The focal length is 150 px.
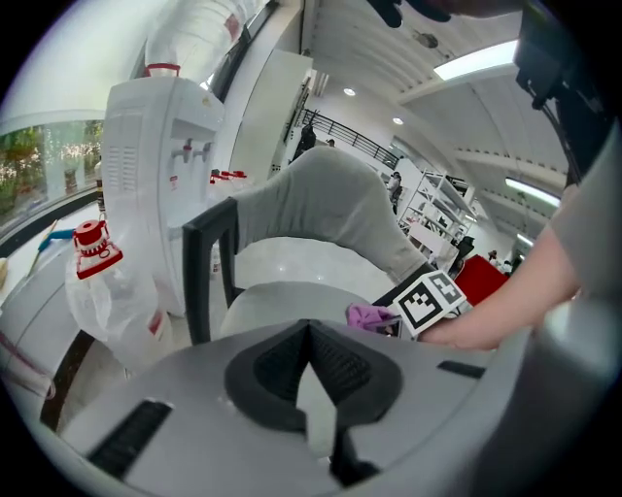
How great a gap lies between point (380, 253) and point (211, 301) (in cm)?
80.7

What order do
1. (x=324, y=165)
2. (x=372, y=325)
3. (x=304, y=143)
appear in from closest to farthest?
1. (x=372, y=325)
2. (x=324, y=165)
3. (x=304, y=143)

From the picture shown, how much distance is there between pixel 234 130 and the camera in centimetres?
109.5

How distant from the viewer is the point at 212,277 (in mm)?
757

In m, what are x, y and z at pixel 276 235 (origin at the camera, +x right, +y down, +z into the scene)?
(-0.084, -0.036, 0.374)

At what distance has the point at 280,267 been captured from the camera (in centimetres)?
113.4

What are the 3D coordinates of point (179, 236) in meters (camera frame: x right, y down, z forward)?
(-0.422, -0.043, 0.386)

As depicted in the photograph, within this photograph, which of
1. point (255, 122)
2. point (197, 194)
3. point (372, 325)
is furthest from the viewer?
point (255, 122)

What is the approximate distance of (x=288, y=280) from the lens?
1.047 meters

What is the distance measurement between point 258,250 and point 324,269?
2.029 feet

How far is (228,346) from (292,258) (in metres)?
1.240

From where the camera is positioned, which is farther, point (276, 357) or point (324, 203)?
point (324, 203)

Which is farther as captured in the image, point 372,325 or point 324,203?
point 324,203

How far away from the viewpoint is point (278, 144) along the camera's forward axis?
1260 mm

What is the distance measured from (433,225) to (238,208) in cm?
408.0

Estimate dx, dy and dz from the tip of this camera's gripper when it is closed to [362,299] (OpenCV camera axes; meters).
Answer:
(0.165, 0.107, 0.330)

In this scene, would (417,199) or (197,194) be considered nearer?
(197,194)

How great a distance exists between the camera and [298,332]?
90 mm

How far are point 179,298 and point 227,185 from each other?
892mm

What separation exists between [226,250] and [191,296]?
111mm

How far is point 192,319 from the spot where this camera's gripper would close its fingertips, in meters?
0.147

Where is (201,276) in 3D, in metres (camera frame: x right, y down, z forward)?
(-0.110, 0.028, 0.130)

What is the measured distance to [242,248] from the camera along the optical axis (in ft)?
0.903

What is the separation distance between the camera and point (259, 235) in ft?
1.064

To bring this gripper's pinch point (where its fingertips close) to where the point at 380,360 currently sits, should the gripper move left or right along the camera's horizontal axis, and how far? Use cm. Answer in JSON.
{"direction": "right", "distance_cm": 2.5}

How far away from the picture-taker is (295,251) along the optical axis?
4.679 ft

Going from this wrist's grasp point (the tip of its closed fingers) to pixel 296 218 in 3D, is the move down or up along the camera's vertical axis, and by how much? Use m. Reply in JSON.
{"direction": "up", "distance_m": 0.136}
